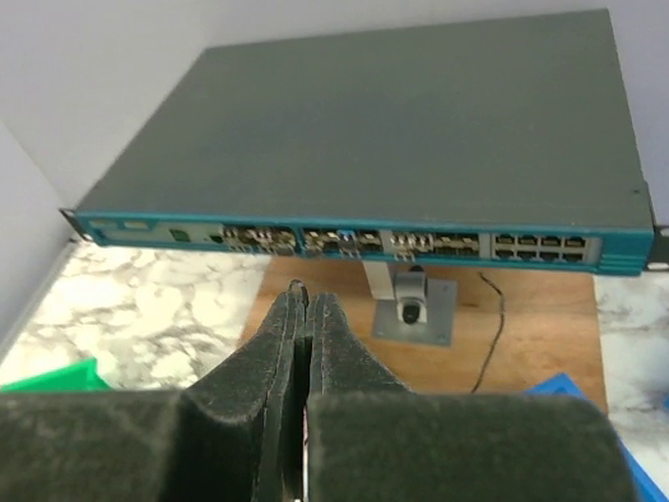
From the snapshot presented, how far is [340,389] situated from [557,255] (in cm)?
28.7

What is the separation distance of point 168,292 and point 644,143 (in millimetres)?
664

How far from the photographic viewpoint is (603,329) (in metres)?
0.608

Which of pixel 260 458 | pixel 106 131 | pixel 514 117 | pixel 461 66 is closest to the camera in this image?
pixel 260 458

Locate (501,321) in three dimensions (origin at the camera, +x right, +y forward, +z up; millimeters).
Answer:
(206, 621, -87)

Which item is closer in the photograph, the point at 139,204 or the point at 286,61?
the point at 139,204

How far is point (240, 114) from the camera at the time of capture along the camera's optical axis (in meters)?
0.483

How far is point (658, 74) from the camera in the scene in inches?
20.40

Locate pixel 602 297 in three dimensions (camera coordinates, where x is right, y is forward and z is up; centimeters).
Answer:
(34.0, 63.5, -5.9)

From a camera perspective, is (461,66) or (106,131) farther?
(106,131)

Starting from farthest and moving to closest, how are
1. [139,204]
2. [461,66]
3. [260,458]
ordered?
[461,66]
[139,204]
[260,458]

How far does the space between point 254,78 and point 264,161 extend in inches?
5.96

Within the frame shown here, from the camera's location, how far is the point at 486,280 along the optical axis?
2.177 ft

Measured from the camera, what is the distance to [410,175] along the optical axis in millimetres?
370

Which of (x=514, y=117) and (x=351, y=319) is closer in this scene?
(x=514, y=117)

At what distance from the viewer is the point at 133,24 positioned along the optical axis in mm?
595

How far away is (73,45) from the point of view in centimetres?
63.3

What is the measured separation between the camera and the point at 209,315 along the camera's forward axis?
0.712 meters

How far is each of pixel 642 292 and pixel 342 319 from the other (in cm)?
64.5

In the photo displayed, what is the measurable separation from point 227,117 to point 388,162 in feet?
0.611

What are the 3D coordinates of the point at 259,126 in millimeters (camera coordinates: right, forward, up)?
(-70, 461, 115)

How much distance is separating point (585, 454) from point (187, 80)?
0.591 m

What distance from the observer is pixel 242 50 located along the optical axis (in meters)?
0.577
